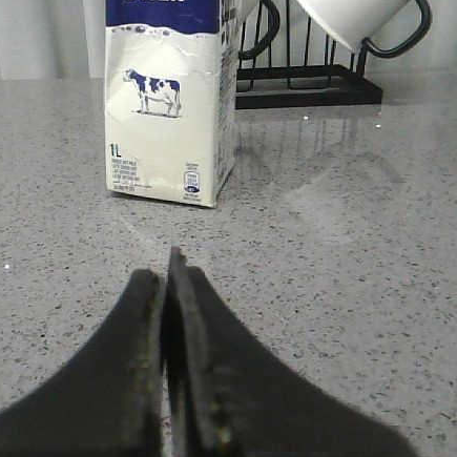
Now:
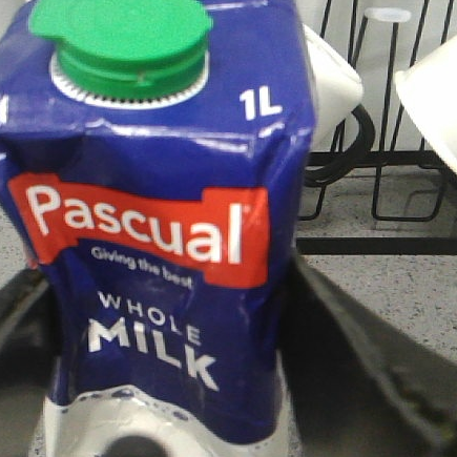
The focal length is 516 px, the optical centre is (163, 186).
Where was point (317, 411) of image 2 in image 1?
on the gripper
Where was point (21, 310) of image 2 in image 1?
on the gripper
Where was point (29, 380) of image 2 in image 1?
on the gripper
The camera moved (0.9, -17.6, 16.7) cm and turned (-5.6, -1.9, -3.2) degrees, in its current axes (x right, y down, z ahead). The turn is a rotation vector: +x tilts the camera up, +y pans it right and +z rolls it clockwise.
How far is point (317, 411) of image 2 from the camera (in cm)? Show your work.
In image 1: it moves with the camera, so can't triangulate
Depth ≈ 9.6 cm
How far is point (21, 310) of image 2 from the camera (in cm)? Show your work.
In image 1: it moves with the camera, so can't triangulate
Depth ≈ 9.2 cm
